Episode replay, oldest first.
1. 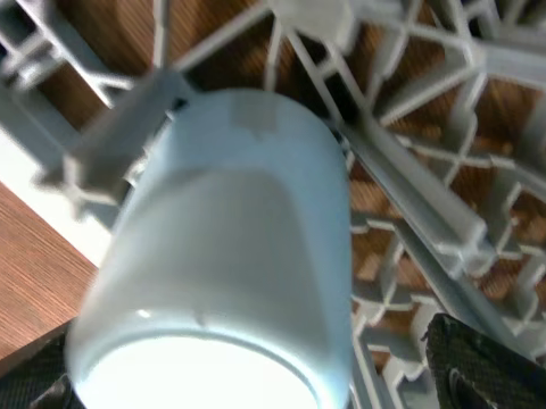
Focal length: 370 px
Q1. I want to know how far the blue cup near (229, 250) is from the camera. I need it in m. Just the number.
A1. 0.074

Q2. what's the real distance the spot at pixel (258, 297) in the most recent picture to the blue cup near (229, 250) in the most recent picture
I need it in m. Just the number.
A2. 0.011

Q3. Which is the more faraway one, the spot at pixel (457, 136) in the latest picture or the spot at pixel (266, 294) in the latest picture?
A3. spot at pixel (457, 136) in the latest picture

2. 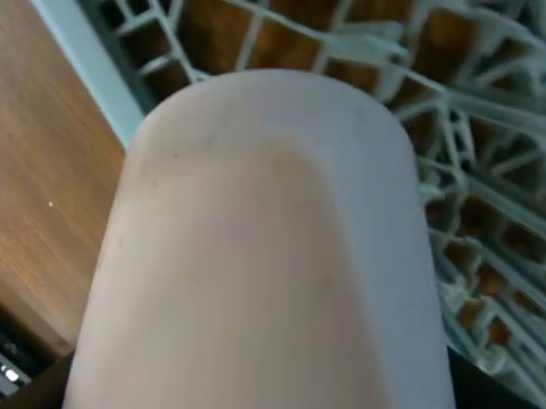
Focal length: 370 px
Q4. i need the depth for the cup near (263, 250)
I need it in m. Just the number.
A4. 0.060

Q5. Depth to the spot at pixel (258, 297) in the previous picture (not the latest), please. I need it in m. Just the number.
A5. 0.069

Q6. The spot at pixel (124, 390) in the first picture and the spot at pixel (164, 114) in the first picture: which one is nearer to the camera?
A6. spot at pixel (124, 390) in the first picture

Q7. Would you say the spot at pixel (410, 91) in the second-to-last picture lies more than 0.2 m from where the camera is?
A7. no

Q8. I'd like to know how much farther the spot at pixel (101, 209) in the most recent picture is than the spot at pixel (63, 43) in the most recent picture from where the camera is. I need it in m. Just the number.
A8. 0.060

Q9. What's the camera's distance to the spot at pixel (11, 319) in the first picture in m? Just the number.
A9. 0.188

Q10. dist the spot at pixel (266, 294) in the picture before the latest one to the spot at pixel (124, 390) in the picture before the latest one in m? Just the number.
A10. 0.034

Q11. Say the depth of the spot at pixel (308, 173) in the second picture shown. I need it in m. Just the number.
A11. 0.066

